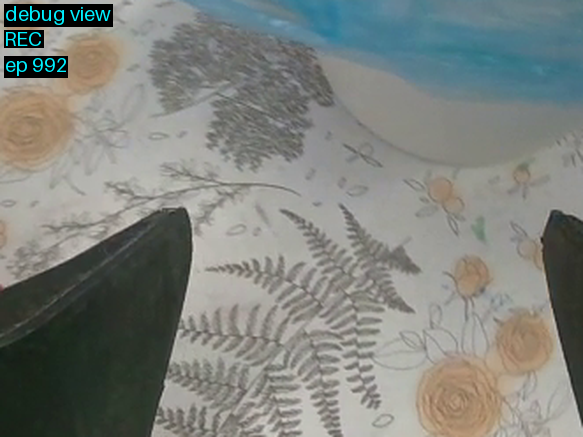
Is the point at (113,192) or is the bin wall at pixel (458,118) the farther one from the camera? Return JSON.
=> {"value": "point at (113,192)"}
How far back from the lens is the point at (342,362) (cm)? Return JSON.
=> {"value_cm": 32.1}
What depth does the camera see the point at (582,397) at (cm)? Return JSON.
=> {"value_cm": 12.3}
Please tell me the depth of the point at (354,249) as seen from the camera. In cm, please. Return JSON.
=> {"value_cm": 32.9}
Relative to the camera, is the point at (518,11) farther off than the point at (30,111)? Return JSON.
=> {"value": false}
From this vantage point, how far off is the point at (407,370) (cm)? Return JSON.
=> {"value_cm": 32.0}
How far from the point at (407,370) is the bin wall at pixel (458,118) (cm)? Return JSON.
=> {"value_cm": 11.9}
